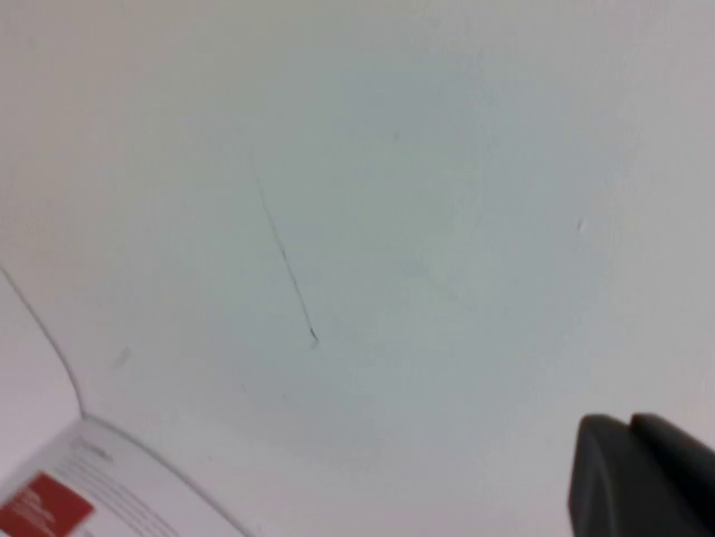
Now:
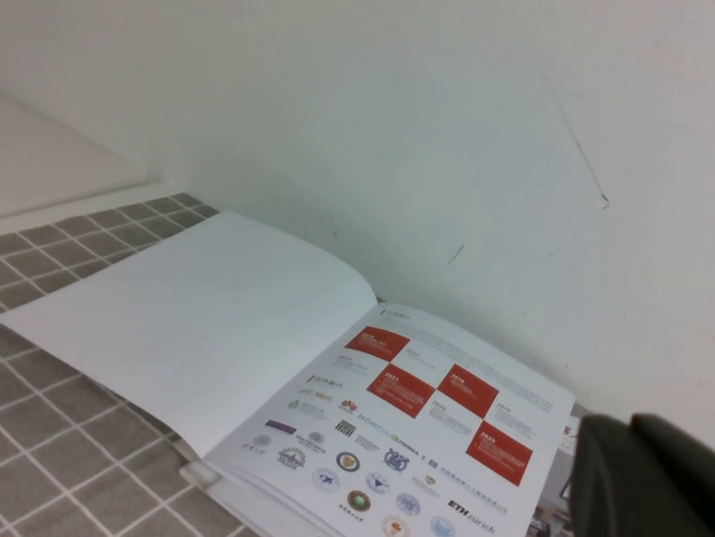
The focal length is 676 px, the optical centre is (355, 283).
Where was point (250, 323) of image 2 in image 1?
out of view
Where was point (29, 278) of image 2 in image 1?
out of view
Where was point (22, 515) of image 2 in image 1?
out of view
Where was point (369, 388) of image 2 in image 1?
out of view
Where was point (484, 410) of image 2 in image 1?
out of view
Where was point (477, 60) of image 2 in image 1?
[167, 91]
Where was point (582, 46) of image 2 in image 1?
[323, 124]
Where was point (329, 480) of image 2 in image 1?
out of view
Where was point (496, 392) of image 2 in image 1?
out of view
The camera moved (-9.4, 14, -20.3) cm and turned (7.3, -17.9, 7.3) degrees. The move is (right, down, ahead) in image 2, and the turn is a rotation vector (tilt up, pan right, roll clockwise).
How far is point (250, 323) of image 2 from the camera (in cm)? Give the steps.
Same point in image 1: out of view, so can't triangulate
Estimated depth ≈ 62.7 cm
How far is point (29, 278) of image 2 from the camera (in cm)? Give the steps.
Same point in image 1: out of view, so can't triangulate
Estimated depth ≈ 66.2 cm
